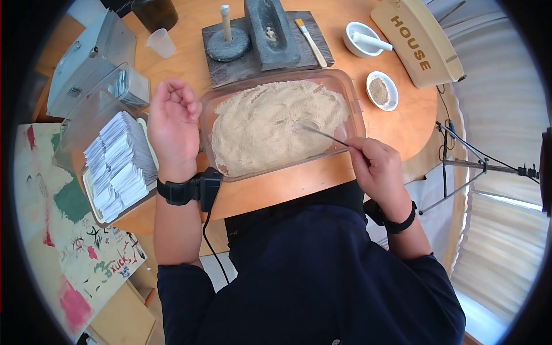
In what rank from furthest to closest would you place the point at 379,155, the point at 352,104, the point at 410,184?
the point at 410,184 > the point at 352,104 > the point at 379,155

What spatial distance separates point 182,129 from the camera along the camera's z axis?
0.206 m

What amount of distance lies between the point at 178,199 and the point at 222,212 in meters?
0.105

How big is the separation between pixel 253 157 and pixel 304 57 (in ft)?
0.669

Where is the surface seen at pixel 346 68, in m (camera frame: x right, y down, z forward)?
(0.138, -0.232, 0.327)

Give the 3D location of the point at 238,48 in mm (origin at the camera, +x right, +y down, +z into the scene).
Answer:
(-74, -201, 227)

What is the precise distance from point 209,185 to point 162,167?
76 millimetres

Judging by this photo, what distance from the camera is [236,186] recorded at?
30.8cm

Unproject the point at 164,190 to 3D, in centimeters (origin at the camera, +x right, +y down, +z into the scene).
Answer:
(-17.2, 2.4, 21.0)

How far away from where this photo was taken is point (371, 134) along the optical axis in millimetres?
348

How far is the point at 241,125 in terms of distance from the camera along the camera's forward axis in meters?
0.296

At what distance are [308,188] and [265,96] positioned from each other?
19.0 cm

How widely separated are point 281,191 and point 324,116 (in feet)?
0.534

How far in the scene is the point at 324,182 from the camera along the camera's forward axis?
0.344m

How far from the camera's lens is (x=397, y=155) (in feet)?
0.753

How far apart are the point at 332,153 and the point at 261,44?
0.775 ft

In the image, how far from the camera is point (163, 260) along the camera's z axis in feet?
0.780

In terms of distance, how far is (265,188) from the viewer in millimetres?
319

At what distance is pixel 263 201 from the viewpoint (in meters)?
0.327

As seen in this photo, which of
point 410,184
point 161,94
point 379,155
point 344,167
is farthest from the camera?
point 410,184

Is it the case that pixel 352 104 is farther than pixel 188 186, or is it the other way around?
pixel 352 104

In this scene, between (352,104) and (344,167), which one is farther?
(344,167)
